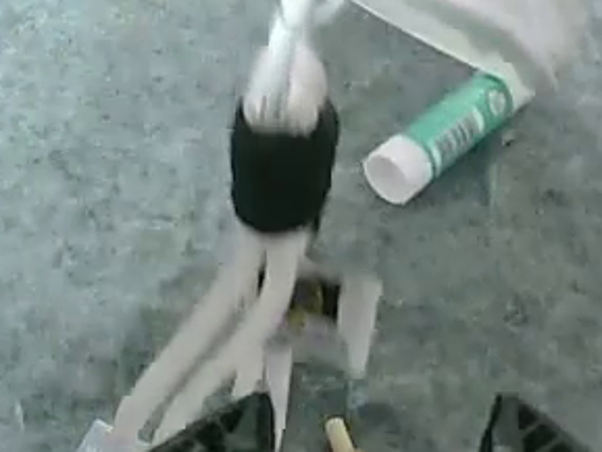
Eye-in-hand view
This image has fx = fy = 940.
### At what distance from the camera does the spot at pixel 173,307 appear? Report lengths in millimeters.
275 mm.

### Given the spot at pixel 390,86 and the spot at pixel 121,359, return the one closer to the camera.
The spot at pixel 121,359.

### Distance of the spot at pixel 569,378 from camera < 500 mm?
Yes.

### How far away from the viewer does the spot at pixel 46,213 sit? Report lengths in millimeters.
291 mm.

